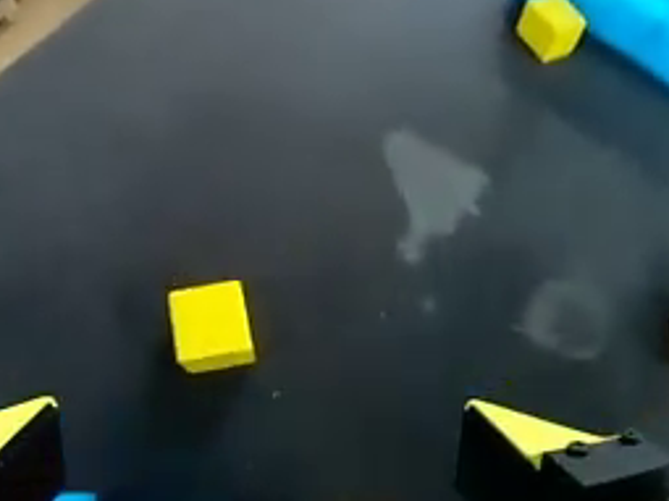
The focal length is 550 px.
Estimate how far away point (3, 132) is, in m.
0.306
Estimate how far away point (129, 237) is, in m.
0.270
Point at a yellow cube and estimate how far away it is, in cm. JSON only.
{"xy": [208, 316], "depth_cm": 22.2}
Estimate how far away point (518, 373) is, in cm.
22.9
